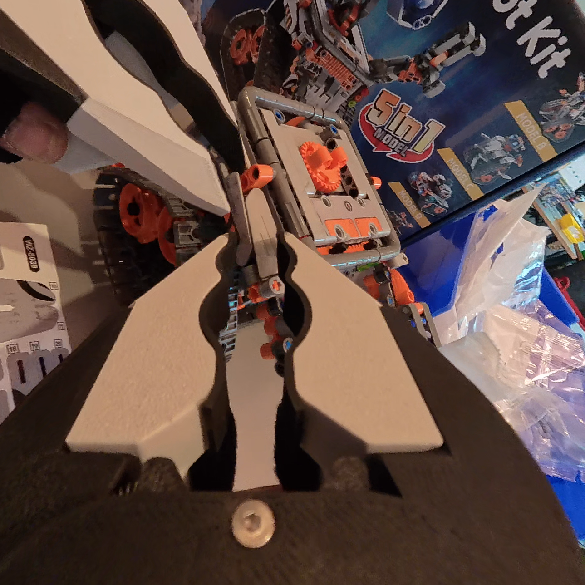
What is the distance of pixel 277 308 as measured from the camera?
16.1cm

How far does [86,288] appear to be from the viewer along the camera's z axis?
195 millimetres

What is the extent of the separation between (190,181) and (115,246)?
10.8 cm

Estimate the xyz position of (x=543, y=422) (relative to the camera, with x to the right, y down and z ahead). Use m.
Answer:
(0.161, 0.084, 0.263)

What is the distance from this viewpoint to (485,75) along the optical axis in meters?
0.25

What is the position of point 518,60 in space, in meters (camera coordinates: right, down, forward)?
(0.140, -0.147, 0.237)

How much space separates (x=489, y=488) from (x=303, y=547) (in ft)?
0.10

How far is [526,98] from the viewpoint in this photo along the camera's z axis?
24.5 centimetres

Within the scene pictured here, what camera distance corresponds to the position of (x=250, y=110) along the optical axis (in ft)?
0.54

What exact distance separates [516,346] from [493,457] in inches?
14.03

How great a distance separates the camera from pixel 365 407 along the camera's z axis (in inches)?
2.85

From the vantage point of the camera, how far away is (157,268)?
0.707ft

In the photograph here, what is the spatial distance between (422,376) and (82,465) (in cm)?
6.6

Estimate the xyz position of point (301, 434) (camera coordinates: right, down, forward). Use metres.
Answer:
(0.001, 0.029, 0.077)

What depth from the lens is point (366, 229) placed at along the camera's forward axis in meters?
0.19

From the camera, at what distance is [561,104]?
0.24 m
